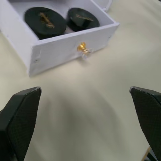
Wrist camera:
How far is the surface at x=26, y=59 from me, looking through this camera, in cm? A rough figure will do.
14 cm
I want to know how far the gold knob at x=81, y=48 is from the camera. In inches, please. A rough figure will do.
7 in
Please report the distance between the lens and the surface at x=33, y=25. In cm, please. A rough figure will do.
14 cm
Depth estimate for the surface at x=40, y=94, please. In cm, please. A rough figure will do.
9 cm
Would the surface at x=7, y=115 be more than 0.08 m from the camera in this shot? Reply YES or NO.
NO
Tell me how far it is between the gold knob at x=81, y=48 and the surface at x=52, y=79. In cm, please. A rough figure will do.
5 cm
